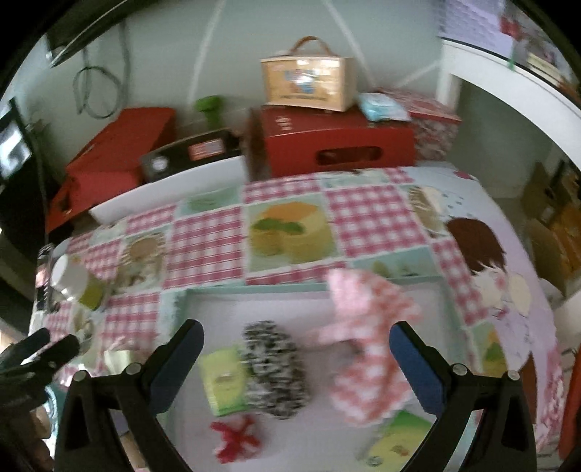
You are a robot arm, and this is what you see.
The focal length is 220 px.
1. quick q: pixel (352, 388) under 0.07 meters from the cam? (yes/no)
No.
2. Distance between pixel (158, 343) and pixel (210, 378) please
0.103 meters.
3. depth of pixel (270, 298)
0.238 meters.
